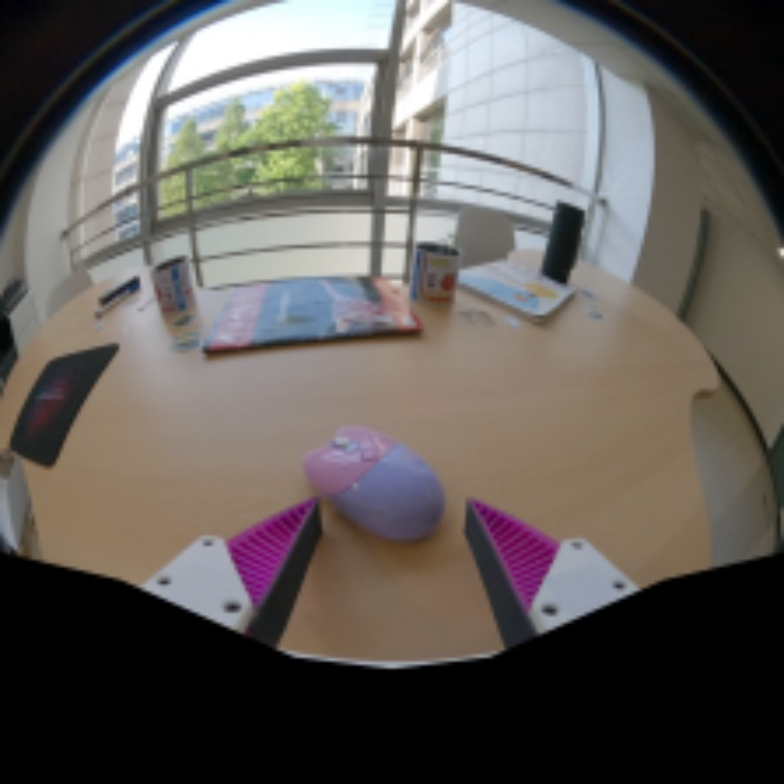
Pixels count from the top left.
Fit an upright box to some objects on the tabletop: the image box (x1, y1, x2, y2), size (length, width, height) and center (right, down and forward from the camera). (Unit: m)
1. purple computer mouse: [304, 427, 444, 542], [0.091, 0.058, 0.037], [-0.010, 0.064, 0.195] m

